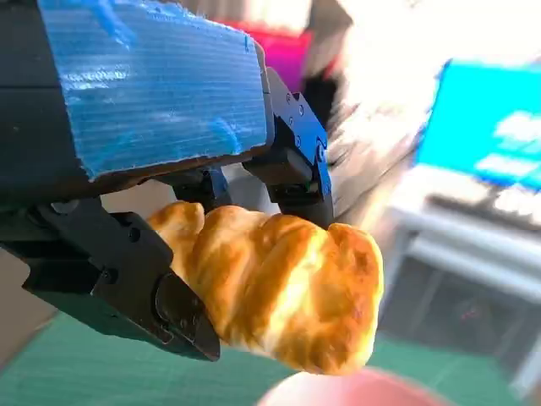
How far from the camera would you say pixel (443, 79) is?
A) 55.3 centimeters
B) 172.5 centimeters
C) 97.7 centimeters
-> C)
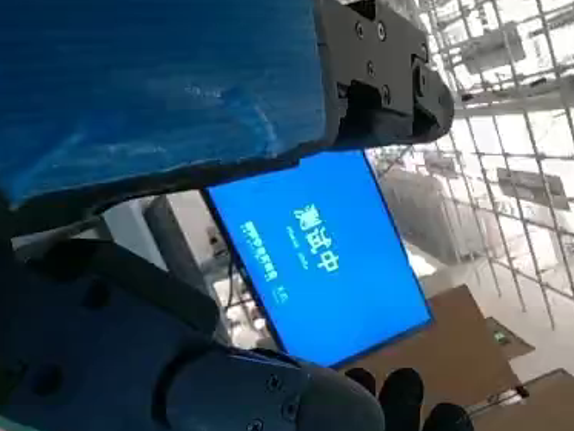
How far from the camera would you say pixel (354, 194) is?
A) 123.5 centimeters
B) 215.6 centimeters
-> A)
